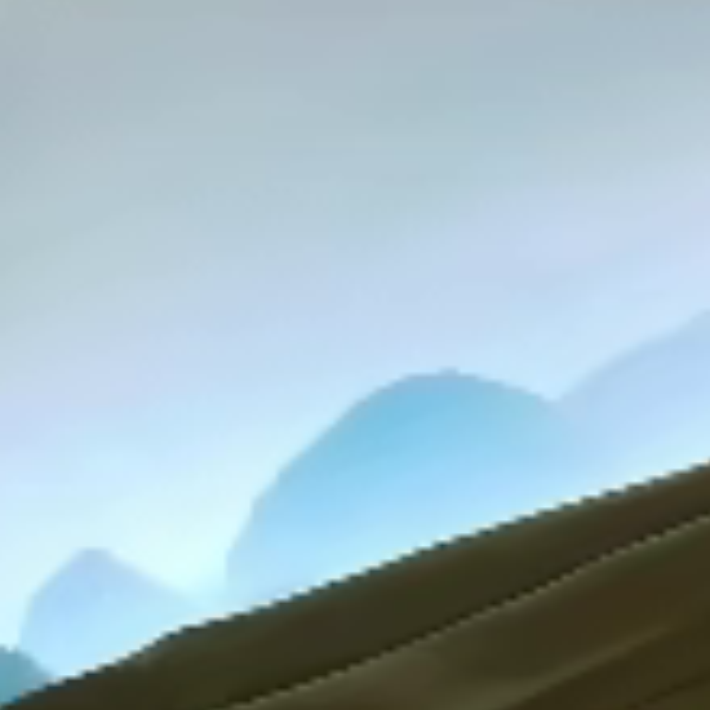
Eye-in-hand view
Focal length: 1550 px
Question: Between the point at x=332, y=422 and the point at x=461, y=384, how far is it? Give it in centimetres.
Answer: 4.1 centimeters

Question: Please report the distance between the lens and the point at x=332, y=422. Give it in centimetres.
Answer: 47.3 centimeters

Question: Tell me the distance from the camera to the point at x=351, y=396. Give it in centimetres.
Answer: 47.5 centimeters

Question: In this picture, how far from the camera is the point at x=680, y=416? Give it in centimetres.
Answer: 46.5 centimeters

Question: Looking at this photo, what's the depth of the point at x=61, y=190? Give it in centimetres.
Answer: 50.6 centimeters

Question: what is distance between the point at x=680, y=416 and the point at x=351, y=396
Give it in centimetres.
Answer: 9.9 centimeters

